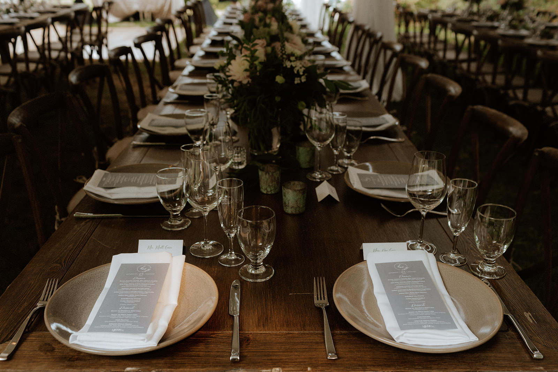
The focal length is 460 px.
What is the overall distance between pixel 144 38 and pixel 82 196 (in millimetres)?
1874

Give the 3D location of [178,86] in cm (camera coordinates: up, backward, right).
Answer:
(55, -254, -56)

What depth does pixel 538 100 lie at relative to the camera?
12.0 ft

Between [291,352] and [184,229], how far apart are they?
52 cm

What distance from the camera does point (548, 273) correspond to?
4.36 feet

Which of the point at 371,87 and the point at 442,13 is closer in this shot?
the point at 371,87

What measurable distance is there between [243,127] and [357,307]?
896 mm

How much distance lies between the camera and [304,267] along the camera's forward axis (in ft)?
3.43

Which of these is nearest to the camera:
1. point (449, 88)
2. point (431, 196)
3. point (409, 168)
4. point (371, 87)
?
point (431, 196)

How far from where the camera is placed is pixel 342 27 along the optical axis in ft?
18.1

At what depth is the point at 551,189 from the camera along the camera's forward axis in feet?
11.4

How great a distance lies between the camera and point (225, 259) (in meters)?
1.07

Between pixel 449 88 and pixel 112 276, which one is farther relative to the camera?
pixel 449 88

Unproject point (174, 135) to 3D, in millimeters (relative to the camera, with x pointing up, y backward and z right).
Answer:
(201, -1822, -413)

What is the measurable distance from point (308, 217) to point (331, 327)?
0.45 metres

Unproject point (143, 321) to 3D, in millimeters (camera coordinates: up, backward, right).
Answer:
(-241, -820, -240)

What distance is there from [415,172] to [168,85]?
3143mm

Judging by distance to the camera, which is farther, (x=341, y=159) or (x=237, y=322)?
(x=341, y=159)

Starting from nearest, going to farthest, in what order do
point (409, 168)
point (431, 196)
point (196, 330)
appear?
point (196, 330)
point (431, 196)
point (409, 168)

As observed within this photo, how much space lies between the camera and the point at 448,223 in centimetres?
112

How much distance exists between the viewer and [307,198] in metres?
1.38

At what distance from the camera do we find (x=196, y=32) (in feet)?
20.1

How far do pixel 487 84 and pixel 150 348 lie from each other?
432cm
